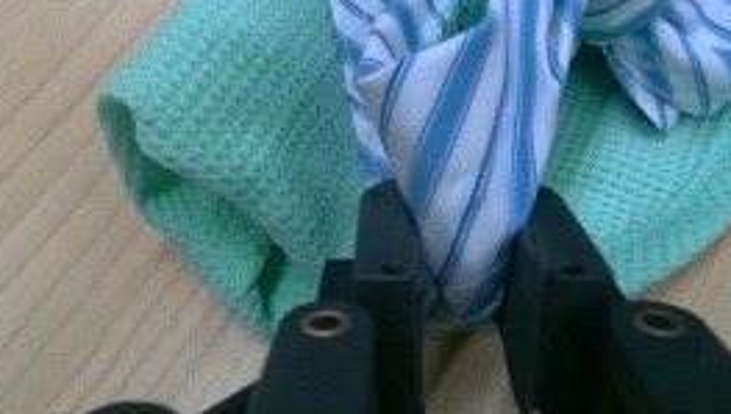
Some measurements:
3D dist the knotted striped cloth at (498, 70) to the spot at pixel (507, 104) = 0.5 cm
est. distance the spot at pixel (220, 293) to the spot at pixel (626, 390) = 7.9 cm
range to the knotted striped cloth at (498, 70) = 8.8 cm
